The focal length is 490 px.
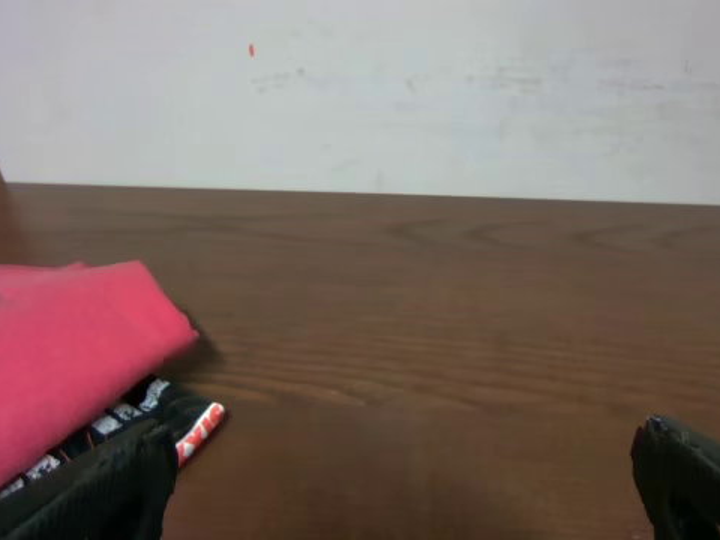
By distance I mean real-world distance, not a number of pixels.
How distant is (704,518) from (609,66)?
1.818 feet

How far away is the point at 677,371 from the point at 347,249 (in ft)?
1.024

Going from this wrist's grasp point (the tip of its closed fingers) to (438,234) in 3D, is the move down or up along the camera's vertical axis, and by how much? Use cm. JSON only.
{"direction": "up", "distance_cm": 7.2}

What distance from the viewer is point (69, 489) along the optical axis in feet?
0.232

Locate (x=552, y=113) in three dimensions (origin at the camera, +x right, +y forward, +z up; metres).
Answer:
(0.223, 0.544, 0.182)

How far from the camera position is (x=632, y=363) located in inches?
13.44

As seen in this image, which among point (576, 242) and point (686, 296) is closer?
point (686, 296)

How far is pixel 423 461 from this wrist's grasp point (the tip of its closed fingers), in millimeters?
206

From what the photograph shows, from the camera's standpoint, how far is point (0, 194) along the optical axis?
26.14 inches

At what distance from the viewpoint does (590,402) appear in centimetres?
31.3

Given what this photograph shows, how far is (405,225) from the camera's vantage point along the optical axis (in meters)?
0.547

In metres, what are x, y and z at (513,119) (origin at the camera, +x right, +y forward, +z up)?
(0.180, 0.555, 0.176)

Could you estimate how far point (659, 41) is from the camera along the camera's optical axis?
48.8 centimetres

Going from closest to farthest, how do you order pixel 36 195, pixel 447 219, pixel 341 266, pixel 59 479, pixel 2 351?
pixel 59 479
pixel 2 351
pixel 341 266
pixel 447 219
pixel 36 195

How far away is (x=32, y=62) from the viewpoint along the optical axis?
614 millimetres

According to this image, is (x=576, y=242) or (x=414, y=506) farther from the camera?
(x=576, y=242)

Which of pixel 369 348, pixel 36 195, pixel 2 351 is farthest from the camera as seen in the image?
pixel 36 195

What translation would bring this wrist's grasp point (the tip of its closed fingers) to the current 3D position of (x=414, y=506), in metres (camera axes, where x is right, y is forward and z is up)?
(0.022, 0.165, -0.093)

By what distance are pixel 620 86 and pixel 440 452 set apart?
0.459 meters

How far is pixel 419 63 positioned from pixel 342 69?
0.087m

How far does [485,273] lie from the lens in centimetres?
45.4

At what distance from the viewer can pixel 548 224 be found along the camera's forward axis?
0.539 metres

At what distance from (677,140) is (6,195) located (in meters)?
0.830

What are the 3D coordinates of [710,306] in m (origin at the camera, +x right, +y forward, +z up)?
(0.305, 0.395, -0.032)

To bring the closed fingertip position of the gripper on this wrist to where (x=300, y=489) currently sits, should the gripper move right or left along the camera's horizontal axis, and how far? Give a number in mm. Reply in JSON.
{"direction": "left", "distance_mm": 41}

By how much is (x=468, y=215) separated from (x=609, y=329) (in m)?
0.232

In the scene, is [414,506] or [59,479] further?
[414,506]
